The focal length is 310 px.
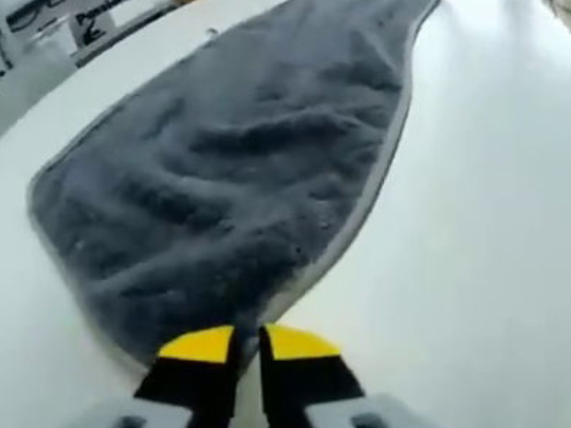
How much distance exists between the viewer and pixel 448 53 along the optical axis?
0.254 metres

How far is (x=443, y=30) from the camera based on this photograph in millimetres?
295

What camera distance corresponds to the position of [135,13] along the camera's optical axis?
173.1 centimetres

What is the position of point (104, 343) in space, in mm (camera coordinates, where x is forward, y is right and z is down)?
(138, -100, 77)

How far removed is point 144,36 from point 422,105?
2.498 feet

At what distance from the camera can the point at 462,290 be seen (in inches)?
4.74

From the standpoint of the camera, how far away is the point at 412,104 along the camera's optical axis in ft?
0.694

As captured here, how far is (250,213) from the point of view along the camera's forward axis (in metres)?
0.165

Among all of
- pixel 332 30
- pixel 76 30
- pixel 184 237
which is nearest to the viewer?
pixel 184 237

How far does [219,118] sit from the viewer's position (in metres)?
0.234

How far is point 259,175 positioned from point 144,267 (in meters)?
0.088

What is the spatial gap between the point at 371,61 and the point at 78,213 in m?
0.287

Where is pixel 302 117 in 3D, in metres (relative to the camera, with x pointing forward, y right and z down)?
(0.200, 0.012, -0.066)

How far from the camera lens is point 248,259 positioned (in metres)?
0.147

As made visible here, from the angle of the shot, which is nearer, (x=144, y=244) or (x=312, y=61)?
(x=144, y=244)

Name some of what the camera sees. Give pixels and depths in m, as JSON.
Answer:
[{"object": "shelf fronts", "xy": [99, 9], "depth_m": 2.025}]

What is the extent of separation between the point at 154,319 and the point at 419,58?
1.037 ft

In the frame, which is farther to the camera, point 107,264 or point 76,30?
point 76,30
